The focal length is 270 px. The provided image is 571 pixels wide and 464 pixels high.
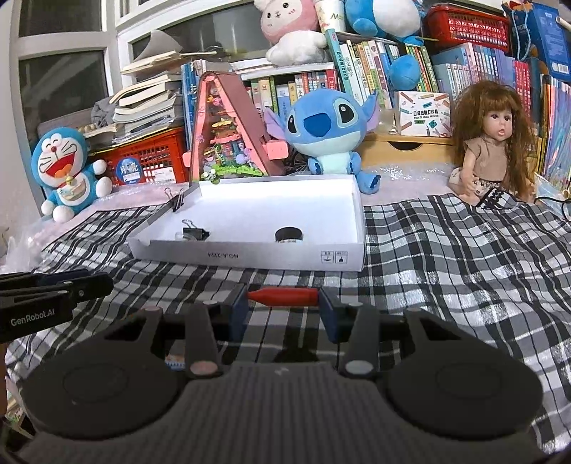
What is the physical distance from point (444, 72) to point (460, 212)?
0.335 m

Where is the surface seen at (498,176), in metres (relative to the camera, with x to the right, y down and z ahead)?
(0.406, -0.096, 0.372)

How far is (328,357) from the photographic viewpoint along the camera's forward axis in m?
0.184

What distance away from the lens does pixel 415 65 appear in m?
0.419

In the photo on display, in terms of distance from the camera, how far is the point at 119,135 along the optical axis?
57.2 cm

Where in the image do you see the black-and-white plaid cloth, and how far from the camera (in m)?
(446, 257), 0.259 m

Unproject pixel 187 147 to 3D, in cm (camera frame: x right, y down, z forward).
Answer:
(-23.1, -19.4, 59.8)

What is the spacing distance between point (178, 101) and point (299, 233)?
443 mm

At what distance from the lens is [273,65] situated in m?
0.513

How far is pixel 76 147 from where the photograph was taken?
50.7 centimetres

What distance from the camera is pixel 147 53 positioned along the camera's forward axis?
1.658ft

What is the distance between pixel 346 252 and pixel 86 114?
2.892ft

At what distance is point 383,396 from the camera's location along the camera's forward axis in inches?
1.83

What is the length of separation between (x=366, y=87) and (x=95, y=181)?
0.732m

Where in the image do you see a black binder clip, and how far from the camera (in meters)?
[193,232], 0.351 meters

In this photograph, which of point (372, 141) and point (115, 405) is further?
point (372, 141)

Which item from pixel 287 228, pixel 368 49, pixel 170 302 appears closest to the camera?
pixel 170 302

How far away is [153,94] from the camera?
507 millimetres

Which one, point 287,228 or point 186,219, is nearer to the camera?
point 287,228

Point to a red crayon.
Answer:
(284, 297)
